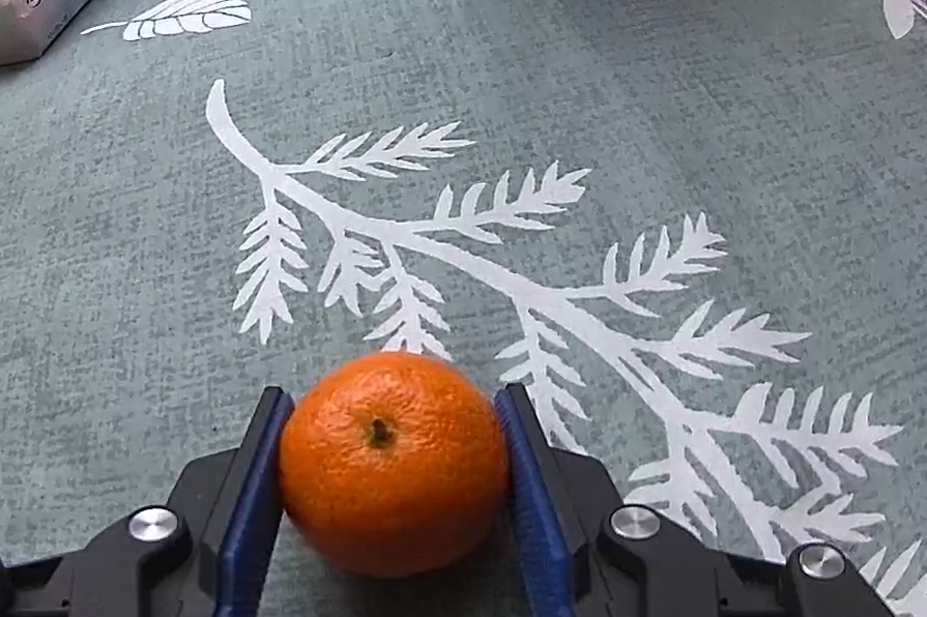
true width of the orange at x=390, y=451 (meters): 0.04
